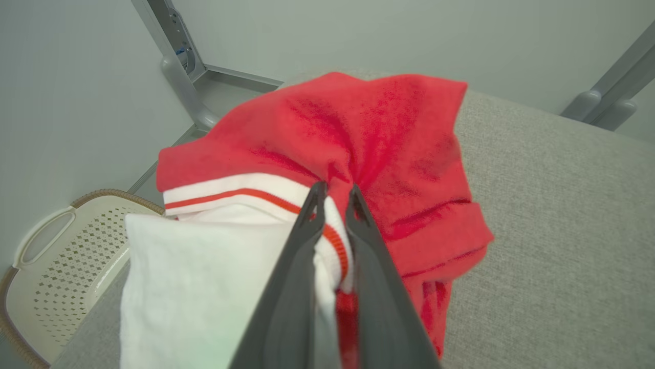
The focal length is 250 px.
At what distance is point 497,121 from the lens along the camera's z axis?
22.4cm

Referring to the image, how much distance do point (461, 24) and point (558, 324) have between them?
485mm

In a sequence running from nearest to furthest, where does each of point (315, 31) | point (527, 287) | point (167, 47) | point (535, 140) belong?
point (527, 287), point (535, 140), point (167, 47), point (315, 31)

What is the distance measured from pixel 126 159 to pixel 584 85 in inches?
34.33

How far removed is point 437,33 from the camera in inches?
18.39

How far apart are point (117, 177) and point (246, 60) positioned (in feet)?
1.430

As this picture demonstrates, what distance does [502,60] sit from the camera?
45.9 cm

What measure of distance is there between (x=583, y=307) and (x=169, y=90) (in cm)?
65.8

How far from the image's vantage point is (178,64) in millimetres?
504

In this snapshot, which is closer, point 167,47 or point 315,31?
point 167,47

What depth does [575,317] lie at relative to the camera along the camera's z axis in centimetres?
13.1

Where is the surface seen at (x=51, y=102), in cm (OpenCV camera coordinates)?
(-40.4, -10.9, 34.4)

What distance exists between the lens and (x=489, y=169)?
18.9 cm

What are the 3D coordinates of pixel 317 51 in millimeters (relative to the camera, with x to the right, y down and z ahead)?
(-24, -298, 593)

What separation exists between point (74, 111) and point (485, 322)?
1.870 ft

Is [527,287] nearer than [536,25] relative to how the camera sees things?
Yes

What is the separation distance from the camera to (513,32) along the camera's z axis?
418 millimetres

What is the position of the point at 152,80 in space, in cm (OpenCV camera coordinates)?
(-33.8, -18.5, 47.2)

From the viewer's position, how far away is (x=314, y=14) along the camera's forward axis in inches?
20.72

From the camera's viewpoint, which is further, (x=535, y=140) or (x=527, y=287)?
(x=535, y=140)

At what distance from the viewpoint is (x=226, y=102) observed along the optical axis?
73.9 centimetres

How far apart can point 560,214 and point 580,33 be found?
41.8cm

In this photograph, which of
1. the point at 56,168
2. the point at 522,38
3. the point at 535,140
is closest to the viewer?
the point at 535,140
